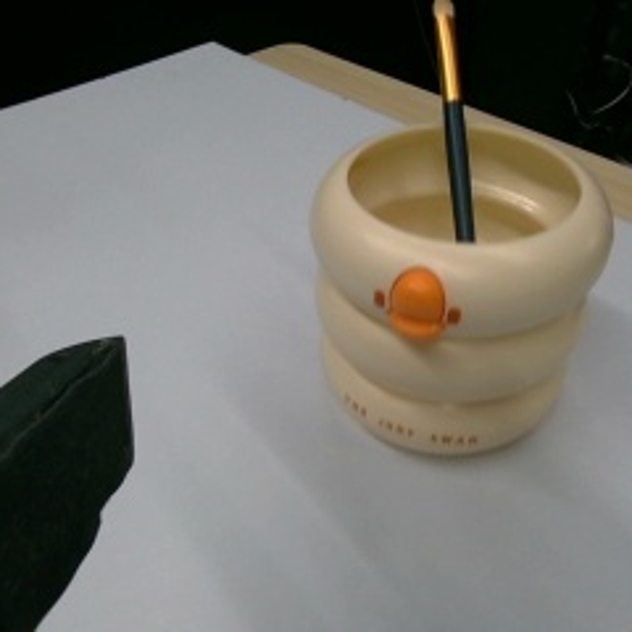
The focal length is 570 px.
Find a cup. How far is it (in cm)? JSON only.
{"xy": [451, 317], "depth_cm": 16.8}
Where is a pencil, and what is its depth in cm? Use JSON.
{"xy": [462, 169], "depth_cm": 19.9}
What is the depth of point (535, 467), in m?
0.219
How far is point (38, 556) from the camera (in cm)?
6.5
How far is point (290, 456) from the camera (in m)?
0.229
